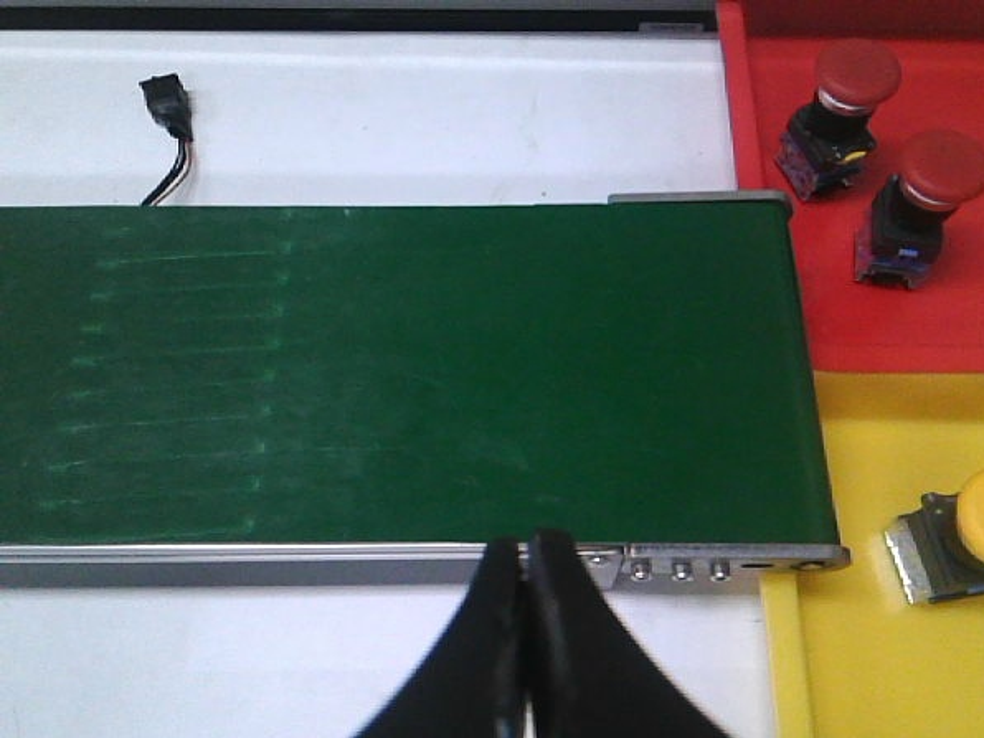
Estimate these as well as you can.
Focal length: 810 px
Operator question: is the red button at [856, 70] on the right of the gripper?
Yes
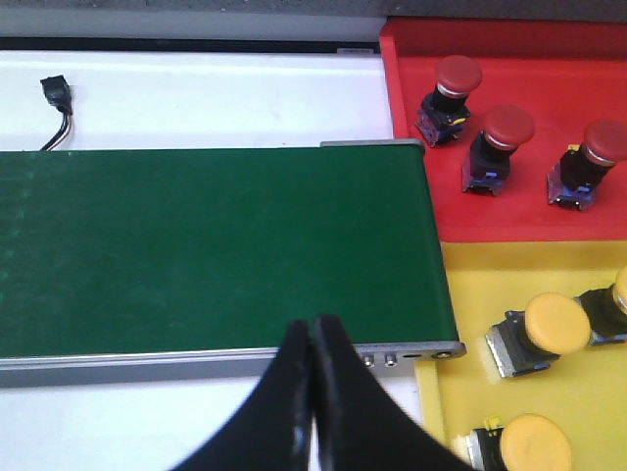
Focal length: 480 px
Operator question: is the yellow tray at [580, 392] on the right of the gripper?
Yes
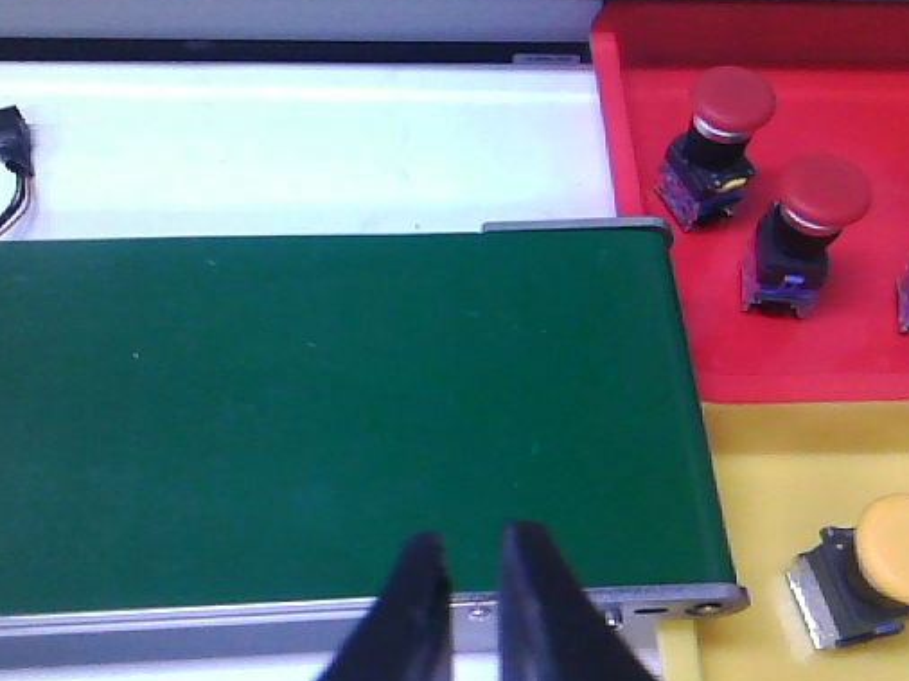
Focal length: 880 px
Operator question: is the red button at [732, 97] on the right of the gripper?
Yes
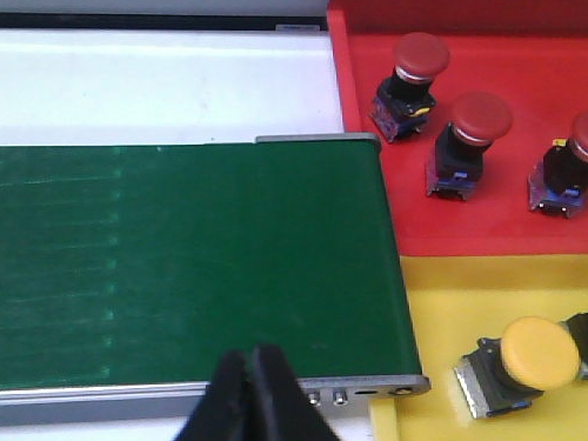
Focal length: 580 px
Operator question: is the red button at [421, 54] on the right of the gripper?
Yes
